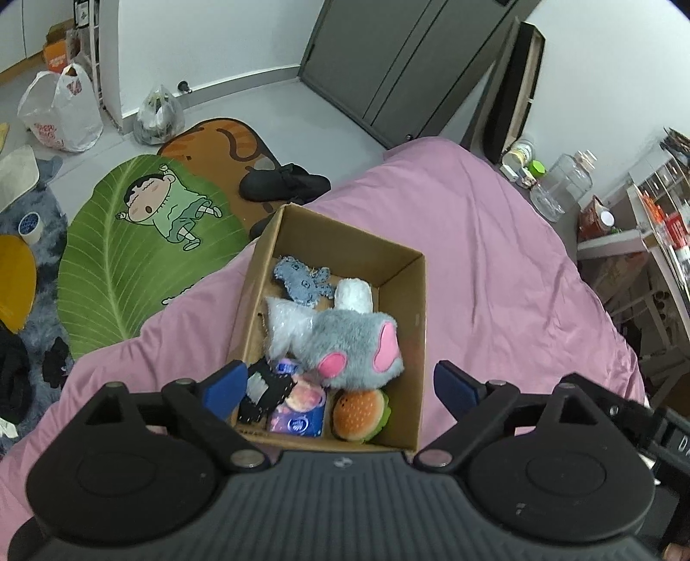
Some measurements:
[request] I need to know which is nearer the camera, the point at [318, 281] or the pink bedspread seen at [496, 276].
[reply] Between the point at [318, 281] and the pink bedspread seen at [496, 276], the one more in the foreground is the point at [318, 281].
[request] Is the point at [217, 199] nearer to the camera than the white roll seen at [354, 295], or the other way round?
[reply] The nearer to the camera, of the white roll seen at [354, 295] and the point at [217, 199], is the white roll seen at [354, 295].
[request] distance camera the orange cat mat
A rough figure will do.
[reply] In this image, the depth of the orange cat mat is roughly 99 cm.
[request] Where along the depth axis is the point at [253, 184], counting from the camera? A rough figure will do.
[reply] The camera sees the point at [253, 184] at a depth of 90 cm.
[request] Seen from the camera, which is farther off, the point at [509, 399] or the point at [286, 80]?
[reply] Comparing the point at [509, 399] with the point at [286, 80], the object at greater depth is the point at [286, 80].
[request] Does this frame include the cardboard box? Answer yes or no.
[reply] yes
